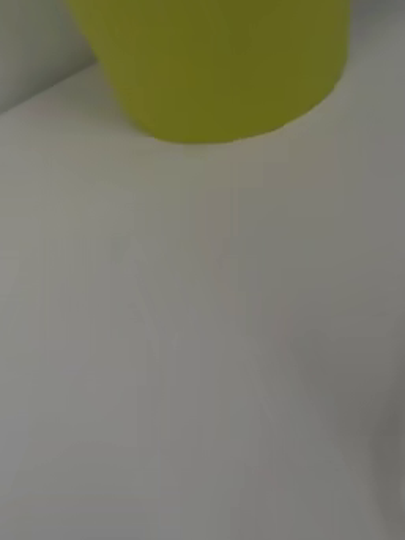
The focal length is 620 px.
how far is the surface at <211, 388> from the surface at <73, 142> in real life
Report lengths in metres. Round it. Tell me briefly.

Straight line: 0.22 metres.

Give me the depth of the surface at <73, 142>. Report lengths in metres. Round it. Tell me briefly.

Around 0.43 metres.

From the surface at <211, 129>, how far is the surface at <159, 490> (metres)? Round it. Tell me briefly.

Looks like 0.22 metres.

